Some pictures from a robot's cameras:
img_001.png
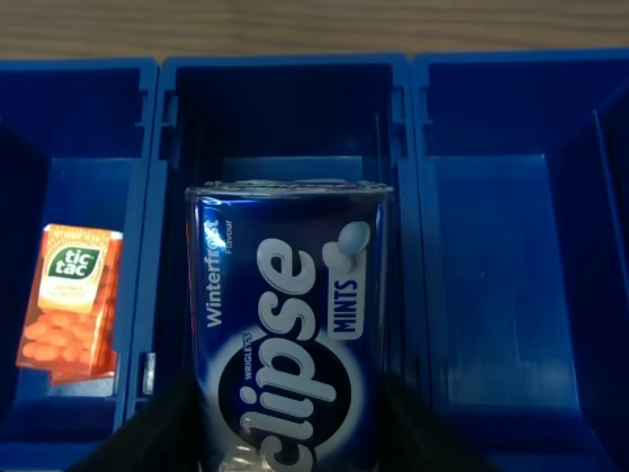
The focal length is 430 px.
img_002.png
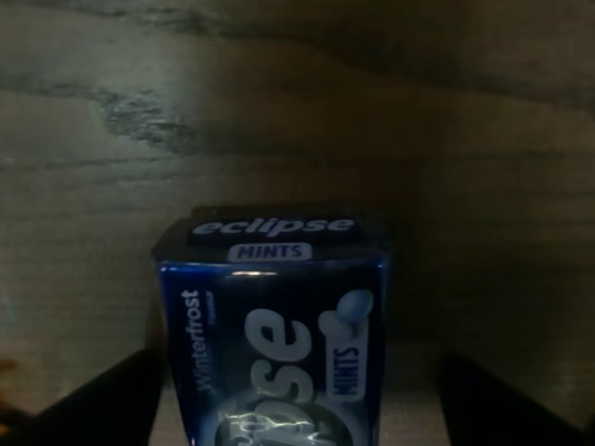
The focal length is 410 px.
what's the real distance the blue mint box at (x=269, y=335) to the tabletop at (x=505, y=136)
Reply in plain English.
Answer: They're about 5.8 centimetres apart.
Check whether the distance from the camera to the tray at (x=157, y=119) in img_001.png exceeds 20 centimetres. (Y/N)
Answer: N
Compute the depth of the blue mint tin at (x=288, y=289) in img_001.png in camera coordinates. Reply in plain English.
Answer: Looks like 7.0 centimetres.
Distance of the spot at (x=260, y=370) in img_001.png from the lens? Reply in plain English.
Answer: It's roughly 7.2 centimetres from the lens.
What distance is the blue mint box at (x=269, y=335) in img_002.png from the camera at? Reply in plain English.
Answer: The blue mint box at (x=269, y=335) in img_002.png sits about 6.9 centimetres away.
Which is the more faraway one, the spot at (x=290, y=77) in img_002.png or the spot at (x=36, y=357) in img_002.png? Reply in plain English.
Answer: The spot at (x=36, y=357) in img_002.png is deeper.
